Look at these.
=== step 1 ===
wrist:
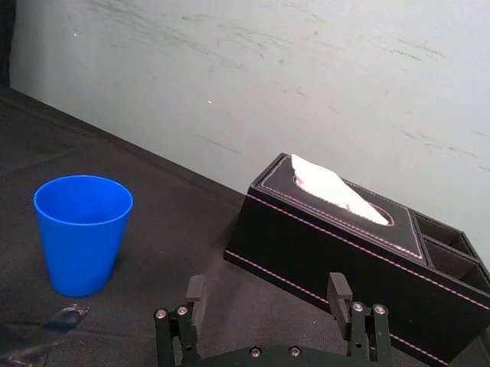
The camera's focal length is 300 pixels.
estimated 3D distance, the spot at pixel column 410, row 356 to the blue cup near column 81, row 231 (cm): 31.3
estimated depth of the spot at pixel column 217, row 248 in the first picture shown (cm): 33.9
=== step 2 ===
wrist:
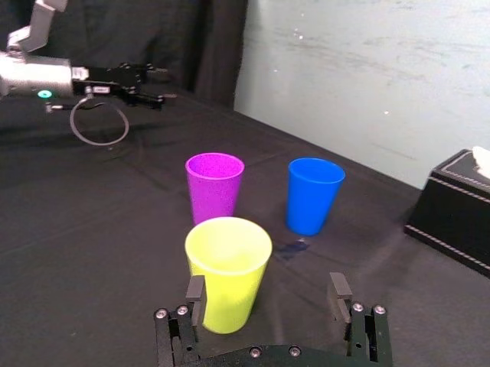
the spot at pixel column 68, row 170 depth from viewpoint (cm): 45.4
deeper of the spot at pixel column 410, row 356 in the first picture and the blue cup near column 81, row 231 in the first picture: spot at pixel column 410, row 356 in the first picture
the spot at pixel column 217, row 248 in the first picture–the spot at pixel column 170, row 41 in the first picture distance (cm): 53.9
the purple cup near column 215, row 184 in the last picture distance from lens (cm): 31.4
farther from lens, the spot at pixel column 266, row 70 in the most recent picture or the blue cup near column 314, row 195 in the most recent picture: spot at pixel column 266, row 70 in the most recent picture
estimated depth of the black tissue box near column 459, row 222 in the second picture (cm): 34.5
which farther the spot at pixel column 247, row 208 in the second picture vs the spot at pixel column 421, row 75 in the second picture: spot at pixel column 421, row 75 in the second picture
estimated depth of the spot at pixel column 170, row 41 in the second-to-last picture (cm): 67.4
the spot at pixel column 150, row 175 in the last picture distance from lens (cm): 46.6
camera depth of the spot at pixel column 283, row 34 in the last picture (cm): 92.8
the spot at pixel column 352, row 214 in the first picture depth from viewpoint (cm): 29.7
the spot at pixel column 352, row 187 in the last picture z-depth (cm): 49.2
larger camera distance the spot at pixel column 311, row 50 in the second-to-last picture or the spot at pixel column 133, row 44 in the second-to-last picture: spot at pixel column 133, row 44 in the second-to-last picture
